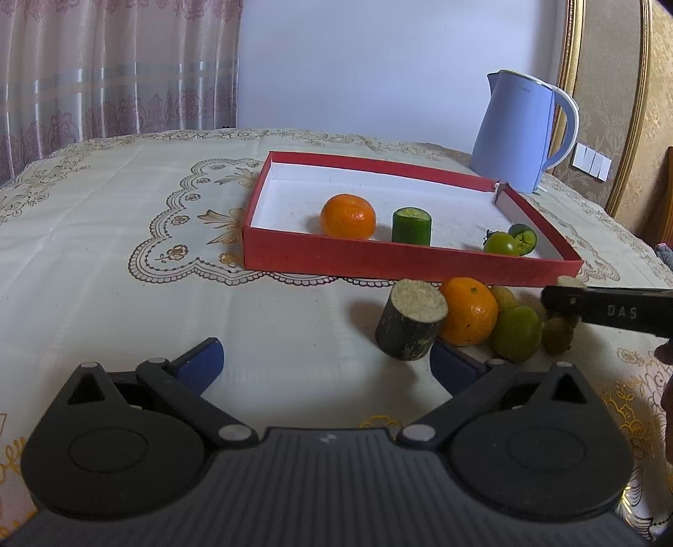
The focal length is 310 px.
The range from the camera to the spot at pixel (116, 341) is 5.8 in.
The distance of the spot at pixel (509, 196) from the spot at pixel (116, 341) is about 17.8 in.
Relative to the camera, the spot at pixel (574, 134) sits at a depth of 16.7 in.
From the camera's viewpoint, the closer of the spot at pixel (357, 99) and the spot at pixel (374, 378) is the spot at pixel (374, 378).
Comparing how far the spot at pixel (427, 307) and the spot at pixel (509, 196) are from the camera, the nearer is the spot at pixel (427, 307).
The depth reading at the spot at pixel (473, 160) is 22.2 in.
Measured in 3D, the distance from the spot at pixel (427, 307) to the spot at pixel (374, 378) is 1.8 in.
